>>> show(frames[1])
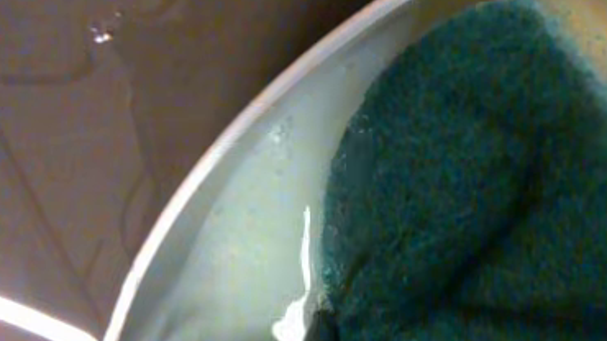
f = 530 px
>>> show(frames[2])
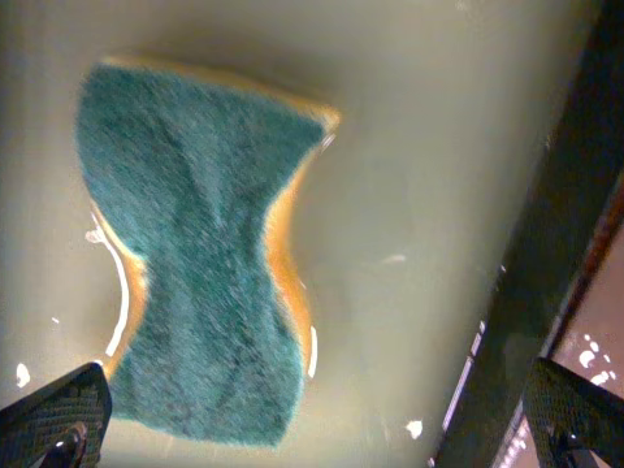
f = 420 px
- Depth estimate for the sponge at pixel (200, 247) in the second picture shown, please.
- 12.7 cm
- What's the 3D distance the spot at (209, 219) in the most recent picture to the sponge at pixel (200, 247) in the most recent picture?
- 0.9 cm
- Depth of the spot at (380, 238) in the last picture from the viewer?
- 15.8 cm
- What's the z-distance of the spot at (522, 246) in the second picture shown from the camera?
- 15.0 cm
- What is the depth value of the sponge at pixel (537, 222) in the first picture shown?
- 9.5 cm
